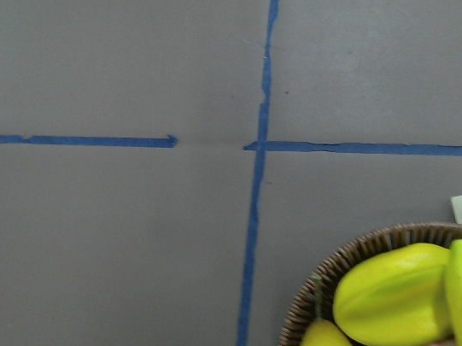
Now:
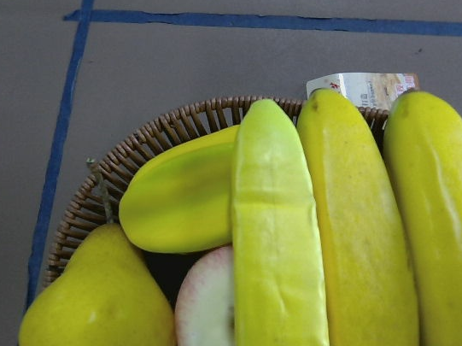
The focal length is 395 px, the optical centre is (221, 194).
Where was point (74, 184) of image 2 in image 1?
[267, 282]
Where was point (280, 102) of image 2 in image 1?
[453, 227]
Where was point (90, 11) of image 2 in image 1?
[265, 142]
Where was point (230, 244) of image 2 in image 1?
[439, 343]
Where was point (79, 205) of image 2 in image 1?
[298, 307]
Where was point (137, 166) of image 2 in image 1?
[337, 275]
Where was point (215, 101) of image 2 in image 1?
[401, 226]
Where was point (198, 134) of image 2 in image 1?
[382, 249]
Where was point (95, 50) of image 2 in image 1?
[272, 174]
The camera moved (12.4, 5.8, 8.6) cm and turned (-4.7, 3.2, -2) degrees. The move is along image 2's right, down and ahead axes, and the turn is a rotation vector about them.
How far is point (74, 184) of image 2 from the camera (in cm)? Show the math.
In image 1: (267, 282)
Lens distortion: small
Corrected for the turn = (267, 282) rotated by (4.7, -3.2, 2) degrees = (242, 249)
Parallax in x = 242 − 74 = 168 px
Pixels from centre = 242 − 221 = 21 px
Depth = (focal length × move right − pixels from centre × move ahead) / parallax = (395 × 12.4 − 21 × 8.6) / 168 = (4898 − 180.6) / 168 = 4717.4 / 168 = 28.1 cm
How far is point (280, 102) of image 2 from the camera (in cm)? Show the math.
In image 1: (453, 227)
Lens distortion: small
Corrected for the turn = (453, 227) rotated by (4.7, -3.2, 2) degrees = (423, 201)
Parallax in x = 423 − 280 = 143 px
Pixels from centre = 423 − 221 = 202 px
Depth = (focal length × move right − pixels from centre × move ahead) / parallax = (395 × 12.4 − 202 × 8.6) / 143 = (4898 − 1737.2) / 143 = 3160.8 / 143 = 22.1 cm
